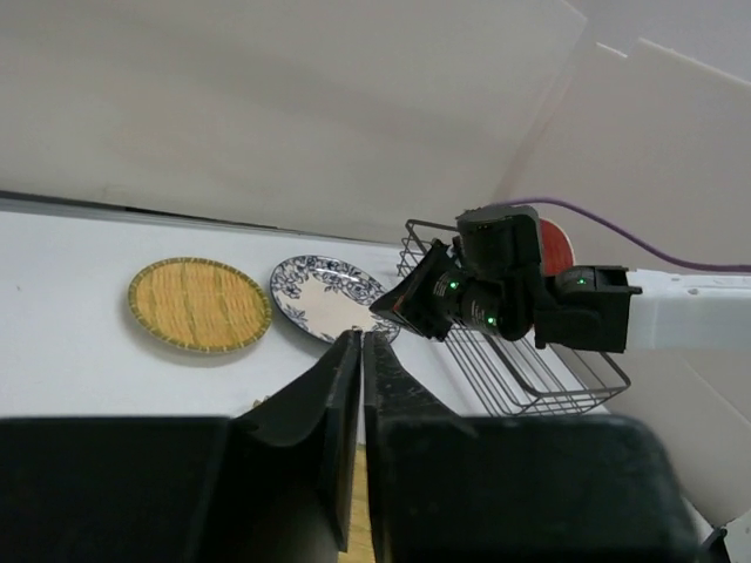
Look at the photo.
After a quarter turn to the right, which edge would the rack at (514,378) be closer to, the bottom or top?
A) bottom B) top
=> A) bottom
If someone looks at this photo as it is, which side, right or left, should they search for the yellow woven disc?
A) right B) left
=> B) left
In photo terms, if a rope tied to the yellow woven disc is pulled leftwards, does the yellow woven disc move toward the centre or away from the centre?
A) toward the centre B) away from the centre
=> B) away from the centre
Panning which way, left or right, would be sensible if you want the rack at (514,378) centred in the shot?
A) left B) right
=> B) right
